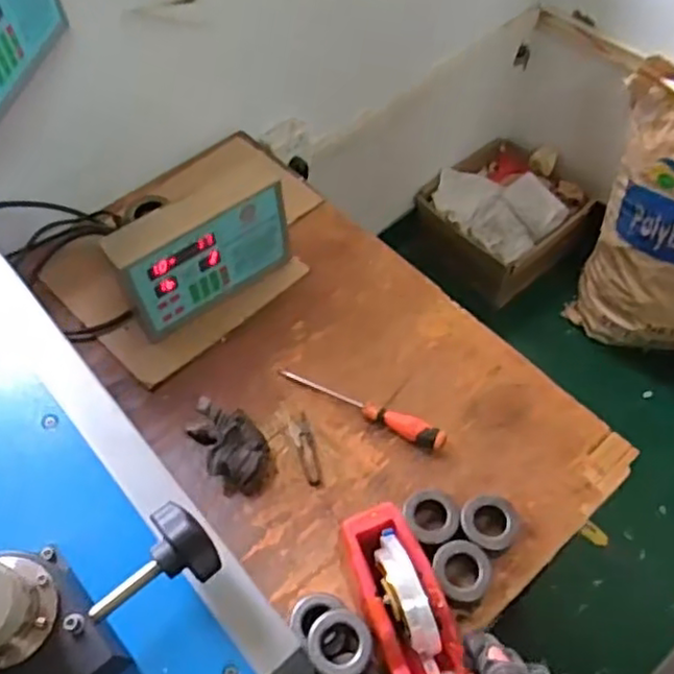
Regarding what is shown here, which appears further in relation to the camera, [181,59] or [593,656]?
[593,656]

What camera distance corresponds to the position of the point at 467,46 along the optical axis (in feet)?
4.935

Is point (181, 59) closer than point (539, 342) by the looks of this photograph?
Yes

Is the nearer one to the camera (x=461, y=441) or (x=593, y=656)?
(x=461, y=441)

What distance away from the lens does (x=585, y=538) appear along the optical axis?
4.452ft

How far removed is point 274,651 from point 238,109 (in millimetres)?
846

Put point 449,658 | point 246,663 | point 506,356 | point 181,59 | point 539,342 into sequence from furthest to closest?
point 539,342 > point 181,59 > point 506,356 > point 449,658 > point 246,663

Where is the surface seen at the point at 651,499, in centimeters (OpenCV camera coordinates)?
(64.7, 33.4, 142.0)

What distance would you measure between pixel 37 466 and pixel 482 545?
44.2cm

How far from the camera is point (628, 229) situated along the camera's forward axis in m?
1.381

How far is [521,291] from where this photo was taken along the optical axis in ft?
5.511

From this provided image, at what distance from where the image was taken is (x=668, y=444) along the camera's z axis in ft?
4.829

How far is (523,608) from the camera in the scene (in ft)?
4.422

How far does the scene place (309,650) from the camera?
2.090 ft

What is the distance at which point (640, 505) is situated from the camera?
140.3 centimetres

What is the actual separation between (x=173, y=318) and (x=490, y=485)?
44.6 cm

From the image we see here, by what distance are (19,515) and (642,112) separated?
1209mm

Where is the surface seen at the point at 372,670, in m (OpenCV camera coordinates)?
(0.035, 0.320, 0.662)

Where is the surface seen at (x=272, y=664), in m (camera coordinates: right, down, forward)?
(-0.050, 0.257, 0.543)

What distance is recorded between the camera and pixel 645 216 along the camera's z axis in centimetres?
133.5

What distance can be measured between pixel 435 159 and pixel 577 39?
395 millimetres

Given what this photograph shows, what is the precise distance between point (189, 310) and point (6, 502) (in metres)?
0.395

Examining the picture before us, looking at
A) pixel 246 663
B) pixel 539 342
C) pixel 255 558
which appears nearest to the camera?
pixel 246 663
